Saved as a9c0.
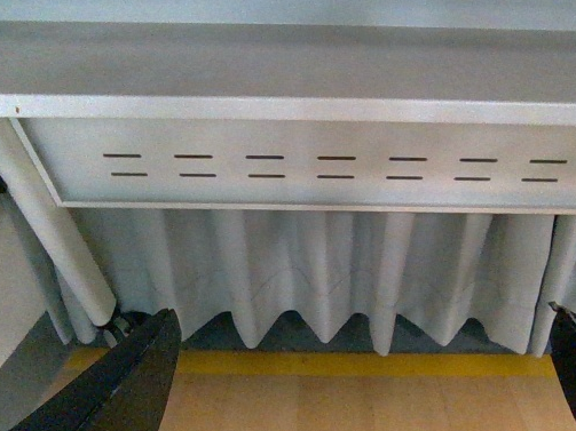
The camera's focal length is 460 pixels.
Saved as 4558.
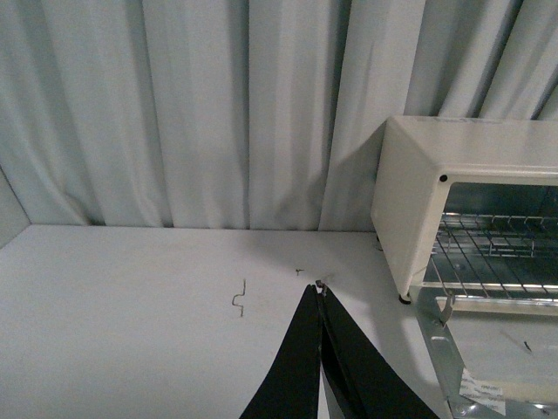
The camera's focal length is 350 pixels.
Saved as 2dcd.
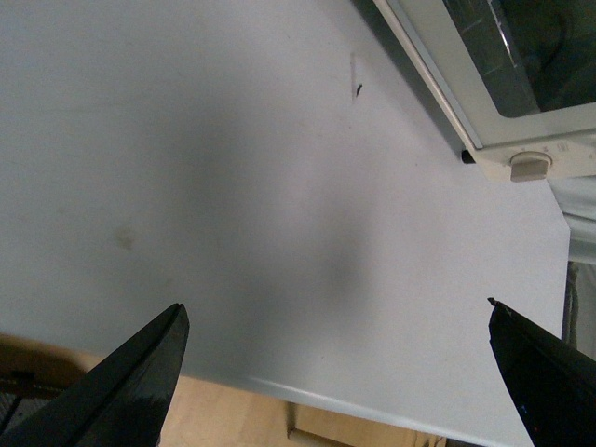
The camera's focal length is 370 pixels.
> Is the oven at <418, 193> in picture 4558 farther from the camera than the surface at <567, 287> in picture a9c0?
no
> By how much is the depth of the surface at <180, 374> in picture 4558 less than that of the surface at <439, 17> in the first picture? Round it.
0.16 m
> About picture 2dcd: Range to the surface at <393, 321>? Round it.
0.32 m
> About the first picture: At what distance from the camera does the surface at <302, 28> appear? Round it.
0.53 m
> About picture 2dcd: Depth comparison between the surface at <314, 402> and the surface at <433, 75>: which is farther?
the surface at <433, 75>
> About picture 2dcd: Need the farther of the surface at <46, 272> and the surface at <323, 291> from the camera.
the surface at <323, 291>
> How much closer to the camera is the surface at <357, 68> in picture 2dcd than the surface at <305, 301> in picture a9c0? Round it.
0.51 m
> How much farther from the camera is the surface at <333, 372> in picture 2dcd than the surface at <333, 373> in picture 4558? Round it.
0.19 m
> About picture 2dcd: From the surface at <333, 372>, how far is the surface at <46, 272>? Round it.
0.19 m
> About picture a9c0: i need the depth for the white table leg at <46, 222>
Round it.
0.57 m
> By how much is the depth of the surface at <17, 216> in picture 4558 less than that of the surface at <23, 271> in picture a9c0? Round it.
0.14 m
